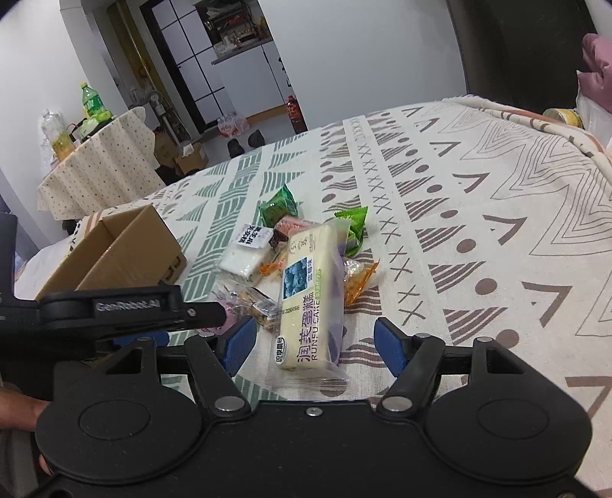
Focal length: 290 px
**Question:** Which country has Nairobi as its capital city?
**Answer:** Kenya

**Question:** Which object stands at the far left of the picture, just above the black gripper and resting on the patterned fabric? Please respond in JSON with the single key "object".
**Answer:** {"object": "brown cardboard box"}

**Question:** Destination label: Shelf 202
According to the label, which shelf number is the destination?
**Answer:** Shelf 202

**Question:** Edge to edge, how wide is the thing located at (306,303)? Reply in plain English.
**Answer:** About 1.9 inches across.

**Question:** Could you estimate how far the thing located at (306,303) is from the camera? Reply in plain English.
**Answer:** Somewhere near 7.6 inches.

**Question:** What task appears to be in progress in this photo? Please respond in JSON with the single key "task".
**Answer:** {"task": "using a gripper to pick up or handle packaged items on a patterned cloth"}

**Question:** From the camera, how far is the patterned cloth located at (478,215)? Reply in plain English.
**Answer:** About 9.4 inches from the camera.

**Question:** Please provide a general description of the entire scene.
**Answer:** A black gripper with blue pads is positioned before a group of small packaged items lying on a cream cloth with green and brown geometric patterns. A cardboard box rests on the left, and a small cloth-covered table holding bottles stands beyond it. The background shows white walls and an opening into another part of the room.

